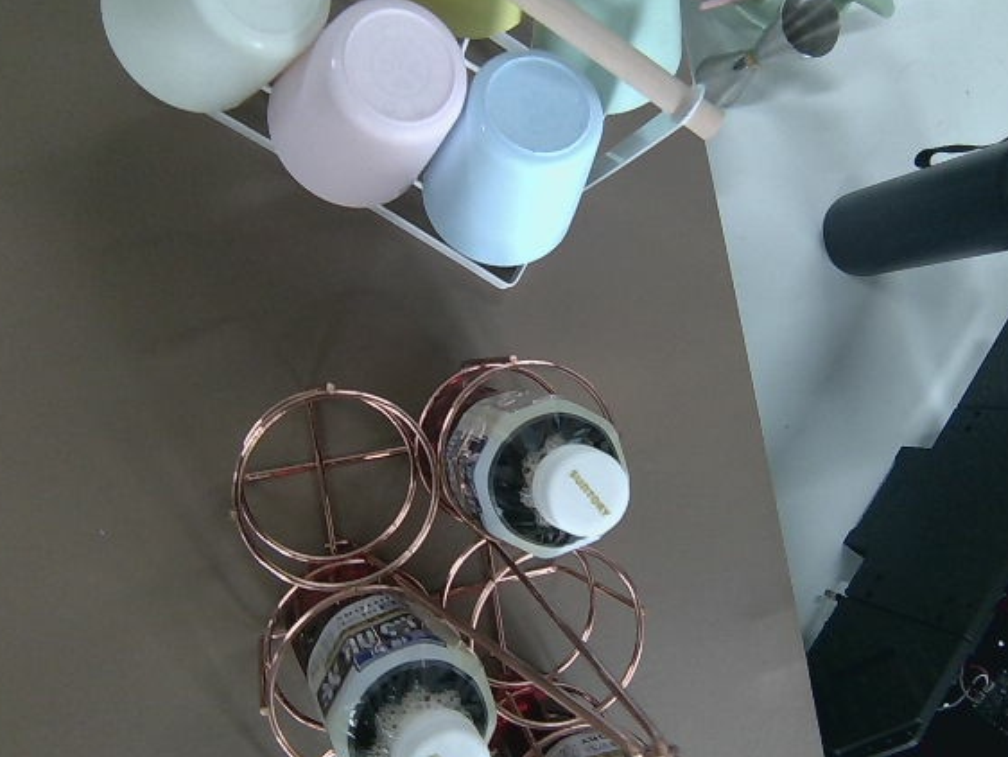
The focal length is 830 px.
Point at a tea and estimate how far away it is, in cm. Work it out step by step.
Pixel: (538, 478)
Endpoints: (504, 538), (571, 403)
Size in the image = √((571 − 504)² + (538 − 403)²) = 151 px
Actual size ≈ 5.7 cm
Distance from the camera = focal length × actual size / size in the image = 830 × 5.7 / 151 = 31.3 cm
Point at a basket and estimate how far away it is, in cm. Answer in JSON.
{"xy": [314, 478], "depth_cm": 46.7}
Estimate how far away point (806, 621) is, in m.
0.67
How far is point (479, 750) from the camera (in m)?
0.28
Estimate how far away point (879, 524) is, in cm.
66.6
